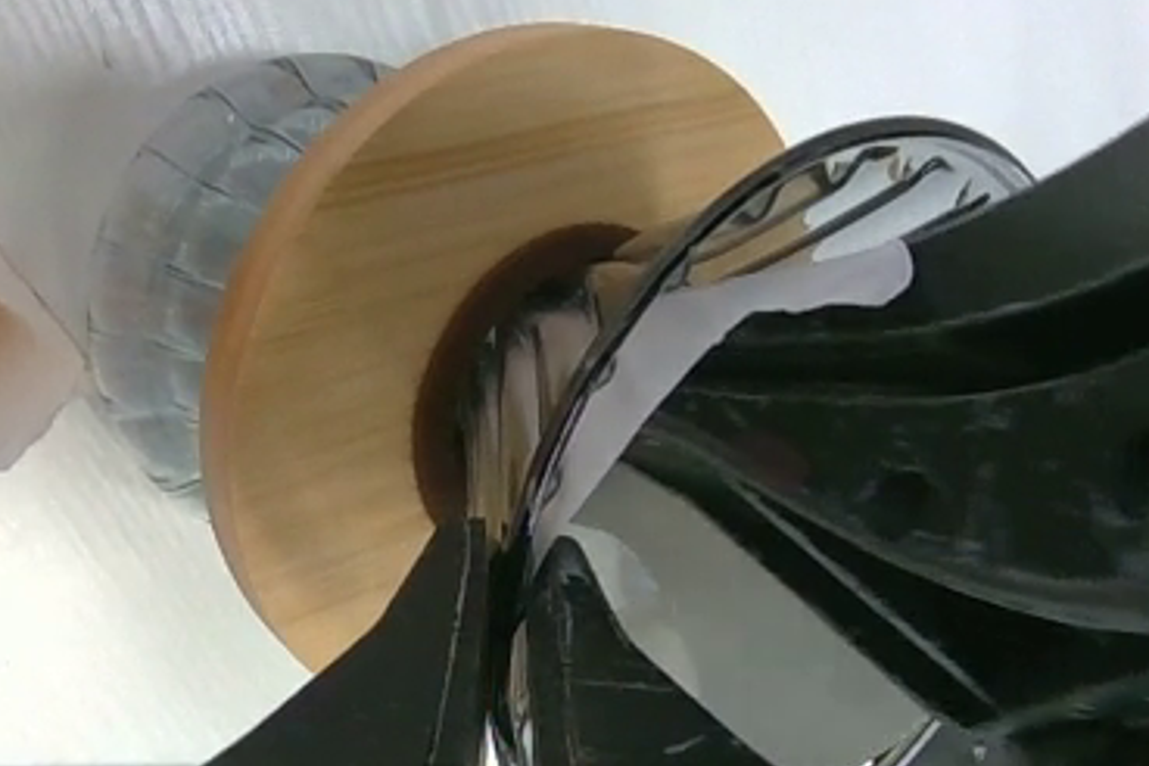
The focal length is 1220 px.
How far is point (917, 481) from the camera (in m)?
0.115
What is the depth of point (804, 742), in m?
0.204
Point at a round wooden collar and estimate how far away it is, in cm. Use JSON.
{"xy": [518, 135], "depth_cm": 18.4}
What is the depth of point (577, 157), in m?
0.191
